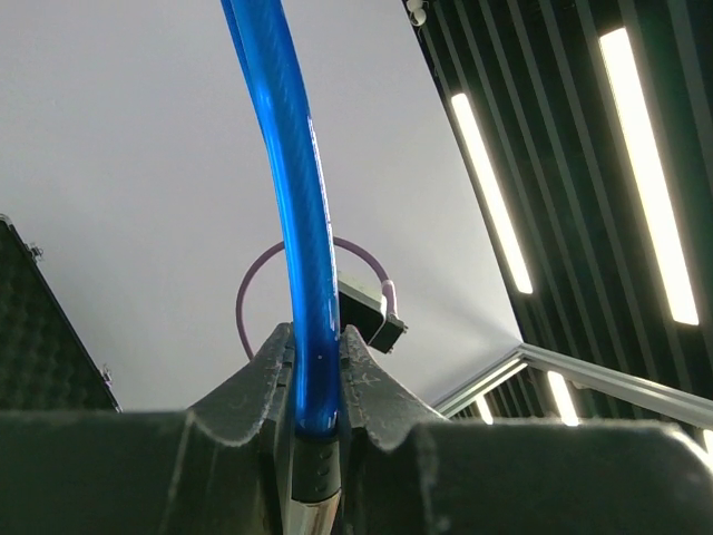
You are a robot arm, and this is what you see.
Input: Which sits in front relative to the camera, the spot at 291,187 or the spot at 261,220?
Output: The spot at 291,187.
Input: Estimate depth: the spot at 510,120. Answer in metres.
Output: 2.60m.
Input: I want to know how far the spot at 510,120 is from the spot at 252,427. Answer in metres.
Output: 2.78m.
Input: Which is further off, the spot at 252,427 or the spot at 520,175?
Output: The spot at 520,175.
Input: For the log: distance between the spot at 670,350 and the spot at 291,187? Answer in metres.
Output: 2.90m.
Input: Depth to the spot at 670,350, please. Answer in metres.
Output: 2.50m.
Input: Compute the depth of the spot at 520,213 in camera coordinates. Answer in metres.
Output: 2.90m.
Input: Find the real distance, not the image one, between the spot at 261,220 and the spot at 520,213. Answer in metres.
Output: 2.38m.
